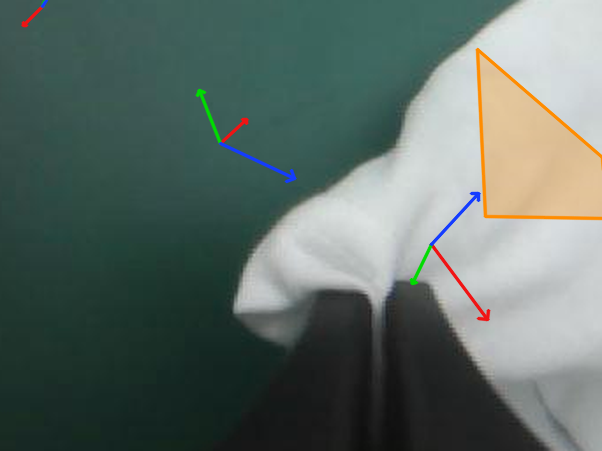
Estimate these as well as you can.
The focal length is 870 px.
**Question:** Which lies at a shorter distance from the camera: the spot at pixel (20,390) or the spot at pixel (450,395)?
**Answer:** spot at pixel (450,395)

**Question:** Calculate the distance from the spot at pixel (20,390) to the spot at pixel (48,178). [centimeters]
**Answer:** 4.0

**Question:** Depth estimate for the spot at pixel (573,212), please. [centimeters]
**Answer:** 17.6

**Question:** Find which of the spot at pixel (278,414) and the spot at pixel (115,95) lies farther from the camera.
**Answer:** spot at pixel (115,95)

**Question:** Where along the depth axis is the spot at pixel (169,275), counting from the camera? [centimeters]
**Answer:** 17.7

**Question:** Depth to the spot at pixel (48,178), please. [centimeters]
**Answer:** 17.6

